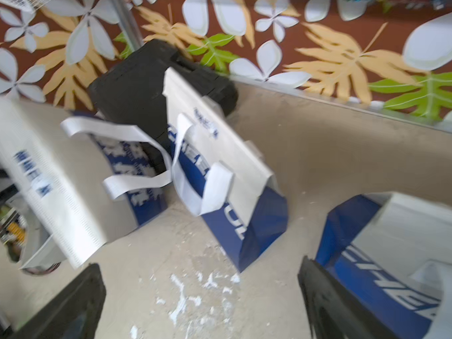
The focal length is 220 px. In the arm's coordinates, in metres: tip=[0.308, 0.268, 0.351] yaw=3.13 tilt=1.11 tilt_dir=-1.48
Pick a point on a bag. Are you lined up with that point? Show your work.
Bag: at (426, 262)
Going straight down, the gripper lands at: (244, 314)
Gap right in the image ≈ 0.157 m
Gap up in the image ≈ 0.023 m
Image right, in the arm's axes = (cos(yaw), sin(yaw)) = (cos(3.13), sin(3.13)) = (-1.000, 0.012)
Image up, in the arm's axes = (-sin(yaw), cos(yaw)) = (-0.012, -1.000)
Move = gap right * image right + gap up * image up = 0.157 * (-1.000, 0.012) + 0.023 * (-0.012, -1.000) = (-0.157, -0.021) m
Target = tip + move = (0.308, 0.268) + (-0.157, -0.021) = (0.151, 0.247) m
Distance to move = sqrt((-0.157)^2 + (-0.021)^2) = 0.158 m
Lined up (within 0.02 m)? 0.158 >= 0.02, so no
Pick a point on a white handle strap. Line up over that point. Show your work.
White handle strap: at (119, 184)
Going straight down, the gripper lands at: (244, 314)
Gap right in the image ≈ -0.138 m
Gap up in the image ≈ 0.123 m
Image right, in the arm's axes = (cos(yaw), sin(yaw)) = (cos(3.13), sin(3.13)) = (-1.000, 0.012)
Image up, in the arm's axes = (-sin(yaw), cos(yaw)) = (-0.012, -1.000)
Move = gap right * image right + gap up * image up = -0.138 * (-1.000, 0.012) + 0.123 * (-0.012, -1.000) = (0.137, -0.125) m
Target = tip + move = (0.308, 0.268) + (0.137, -0.125) = (0.445, 0.143) m
Distance to move = sqrt(0.137^2 + (-0.125)^2) = 0.185 m
Lined up already (within 0.02 m)? 0.185 >= 0.02, so no
